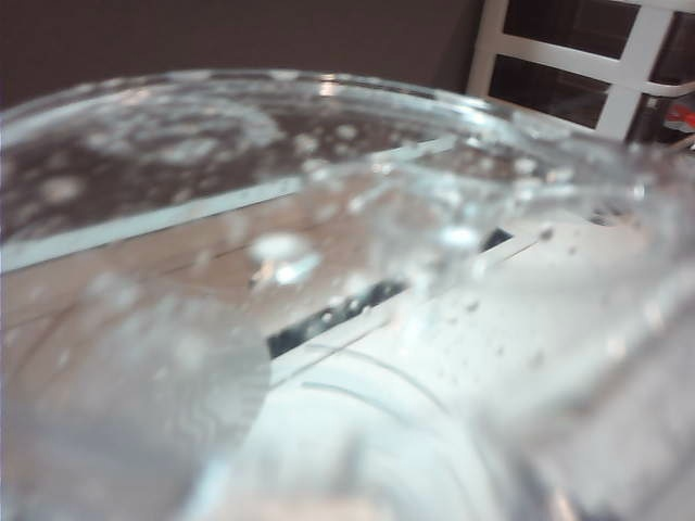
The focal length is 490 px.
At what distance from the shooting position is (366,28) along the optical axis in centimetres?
33.9

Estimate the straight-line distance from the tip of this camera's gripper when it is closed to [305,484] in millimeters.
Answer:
99

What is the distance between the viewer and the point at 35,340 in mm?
230

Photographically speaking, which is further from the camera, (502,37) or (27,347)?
(502,37)

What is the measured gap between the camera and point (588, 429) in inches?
8.50

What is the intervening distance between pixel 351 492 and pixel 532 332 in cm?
13.7

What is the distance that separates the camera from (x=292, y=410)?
8.26 inches

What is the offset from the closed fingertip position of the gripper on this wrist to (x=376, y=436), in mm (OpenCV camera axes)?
(17, 34, 108)

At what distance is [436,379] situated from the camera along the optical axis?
23.2 cm

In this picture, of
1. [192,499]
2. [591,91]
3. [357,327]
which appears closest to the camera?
[192,499]

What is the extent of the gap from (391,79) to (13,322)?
0.29 m

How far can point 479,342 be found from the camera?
25.6 centimetres

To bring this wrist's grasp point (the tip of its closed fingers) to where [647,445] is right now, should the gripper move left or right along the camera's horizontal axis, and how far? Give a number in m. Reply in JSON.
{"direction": "right", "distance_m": 0.133}

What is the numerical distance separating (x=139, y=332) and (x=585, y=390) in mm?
216

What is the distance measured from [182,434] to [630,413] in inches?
7.70

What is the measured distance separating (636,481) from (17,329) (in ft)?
0.92

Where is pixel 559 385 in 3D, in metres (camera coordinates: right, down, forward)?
(0.097, 0.059, 0.236)

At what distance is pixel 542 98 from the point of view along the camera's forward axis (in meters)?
0.39

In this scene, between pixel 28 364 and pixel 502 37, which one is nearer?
pixel 28 364

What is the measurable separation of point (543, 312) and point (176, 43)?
0.25m

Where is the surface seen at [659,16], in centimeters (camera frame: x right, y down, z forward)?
(19.1, -15.4, 31.0)

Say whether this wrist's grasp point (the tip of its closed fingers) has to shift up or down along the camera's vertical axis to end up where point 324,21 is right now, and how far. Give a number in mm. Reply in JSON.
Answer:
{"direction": "up", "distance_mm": 191}

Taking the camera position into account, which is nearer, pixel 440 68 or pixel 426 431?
pixel 426 431

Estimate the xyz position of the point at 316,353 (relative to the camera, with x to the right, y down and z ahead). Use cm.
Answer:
(-2.0, 4.4, 23.9)

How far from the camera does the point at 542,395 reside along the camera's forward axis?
0.23 meters

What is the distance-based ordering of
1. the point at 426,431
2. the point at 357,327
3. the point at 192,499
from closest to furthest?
the point at 192,499
the point at 426,431
the point at 357,327

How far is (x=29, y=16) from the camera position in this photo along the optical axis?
0.708ft
